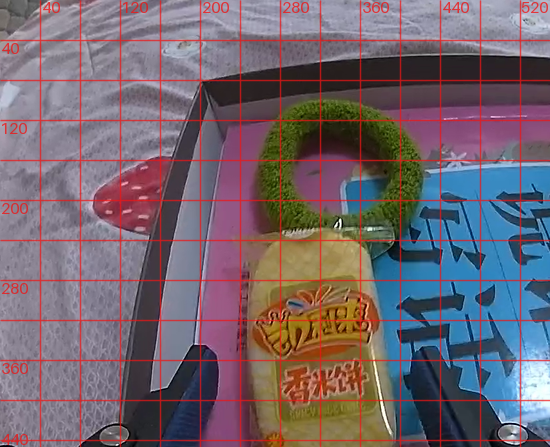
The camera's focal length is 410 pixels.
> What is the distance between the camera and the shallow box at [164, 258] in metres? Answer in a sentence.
The shallow box at [164, 258] sits about 0.15 metres away.
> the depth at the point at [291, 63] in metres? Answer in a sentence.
It's about 0.25 metres away.
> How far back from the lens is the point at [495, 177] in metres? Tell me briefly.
Estimated at 0.17 metres.
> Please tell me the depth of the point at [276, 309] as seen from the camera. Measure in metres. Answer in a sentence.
I'd say 0.12 metres.
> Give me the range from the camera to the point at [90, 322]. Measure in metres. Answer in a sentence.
Its depth is about 0.16 metres.
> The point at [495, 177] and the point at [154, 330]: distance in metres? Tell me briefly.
Around 0.16 metres, point to point.
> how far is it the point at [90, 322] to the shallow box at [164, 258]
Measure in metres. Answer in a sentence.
It comes to 0.05 metres.
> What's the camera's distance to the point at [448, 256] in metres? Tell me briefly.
Approximately 0.15 metres.
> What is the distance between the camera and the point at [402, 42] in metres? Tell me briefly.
Roughly 0.23 metres from the viewpoint.
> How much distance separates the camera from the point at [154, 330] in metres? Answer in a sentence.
I'd estimate 0.13 metres.
